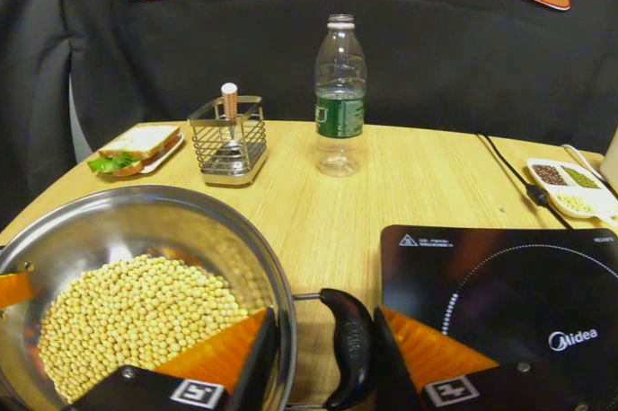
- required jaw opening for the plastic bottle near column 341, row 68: 6 centimetres
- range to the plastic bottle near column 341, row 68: 30 centimetres
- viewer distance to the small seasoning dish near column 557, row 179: 35 centimetres
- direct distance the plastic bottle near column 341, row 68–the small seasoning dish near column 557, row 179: 39 centimetres
